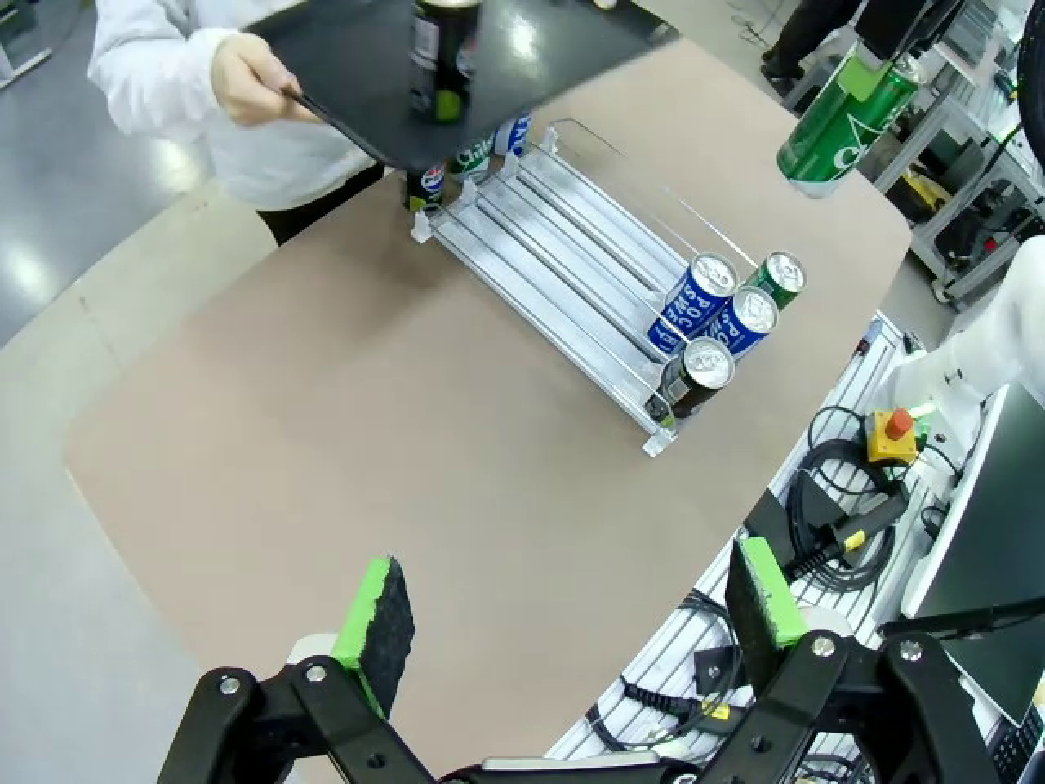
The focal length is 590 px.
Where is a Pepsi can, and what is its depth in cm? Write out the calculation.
Position in the image: (706, 285)
Endpoints: (673, 288), (709, 317)
Size in pixels = √((709 − 673)² + (317 − 288)²) = 46 px
True size ≈ 4.6 cm
Distance = focal length × true size / size in pixels = 590 × 4.6 / 46 = 59.0 cm
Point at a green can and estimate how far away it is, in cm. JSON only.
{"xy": [858, 105], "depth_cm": 30.4}
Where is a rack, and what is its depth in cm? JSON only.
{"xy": [585, 265], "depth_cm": 69.4}
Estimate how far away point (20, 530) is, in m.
1.187
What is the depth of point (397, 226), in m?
0.678
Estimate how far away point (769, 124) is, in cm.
88.4
